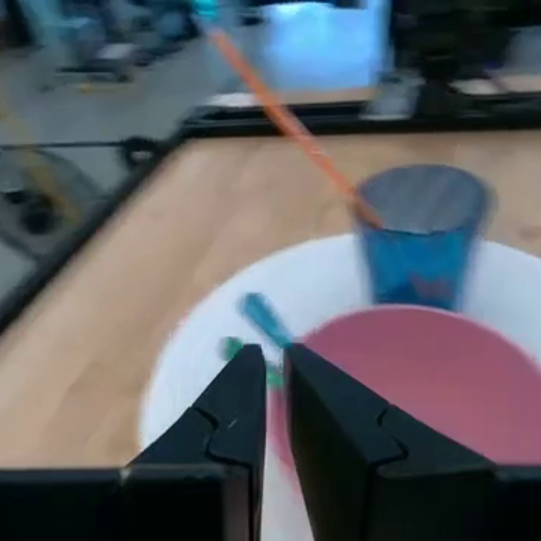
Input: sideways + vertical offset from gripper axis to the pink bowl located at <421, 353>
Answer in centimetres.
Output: 11.2 centimeters right / 9.3 centimeters down
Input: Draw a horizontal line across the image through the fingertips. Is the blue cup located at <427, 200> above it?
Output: Yep
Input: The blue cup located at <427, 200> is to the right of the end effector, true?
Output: Yep
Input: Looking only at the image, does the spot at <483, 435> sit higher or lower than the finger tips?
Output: Lower
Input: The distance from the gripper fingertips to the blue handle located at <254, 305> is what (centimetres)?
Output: 18.6 centimeters
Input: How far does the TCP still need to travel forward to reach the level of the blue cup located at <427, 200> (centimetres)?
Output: 25.1 centimeters
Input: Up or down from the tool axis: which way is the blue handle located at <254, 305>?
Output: Down
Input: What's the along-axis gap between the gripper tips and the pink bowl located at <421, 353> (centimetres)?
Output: 17.1 centimeters
